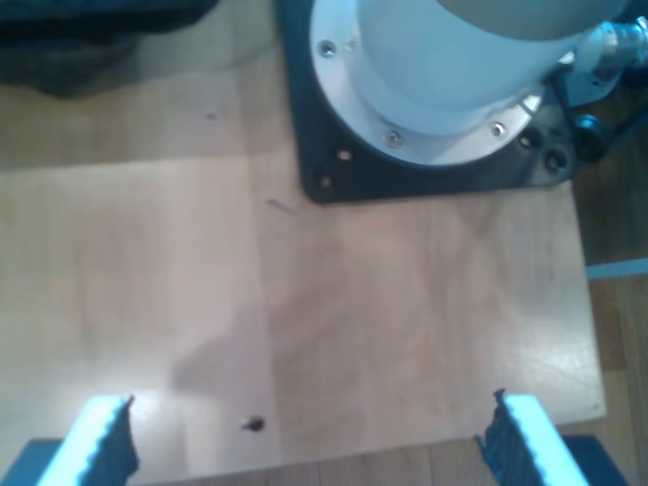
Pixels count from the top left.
Question: I'd like to know the distance between the black plate at (425, 177) and the pale wooden counter at (405, 324). A rough figure will do. Say it as you would aloud.
Answer: Seven centimetres

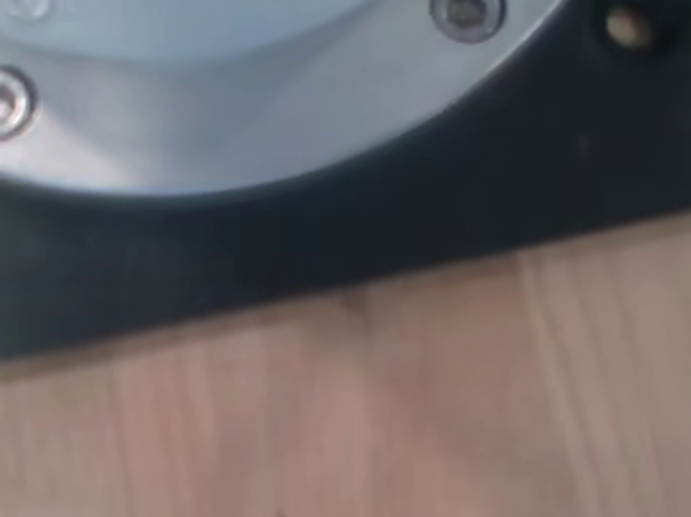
Question: I'd like to know the distance between the bare wooden tabletop at (427, 445) and the black base plate at (225, 243). A rough figure will do. Say it as you would aloud.
Answer: Four centimetres

